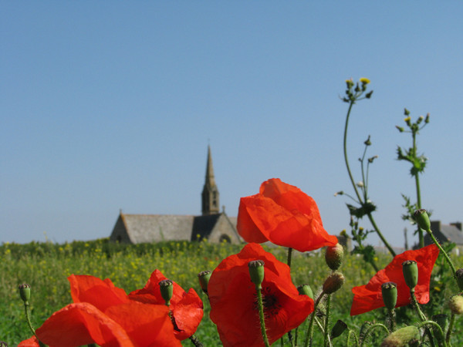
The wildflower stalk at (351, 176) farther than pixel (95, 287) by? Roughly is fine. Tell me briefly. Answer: 685 mm more distance.
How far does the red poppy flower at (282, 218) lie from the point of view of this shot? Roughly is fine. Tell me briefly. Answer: It's 494 mm away.
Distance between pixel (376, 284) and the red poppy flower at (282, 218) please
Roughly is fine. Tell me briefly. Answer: That's roughly 91 mm.
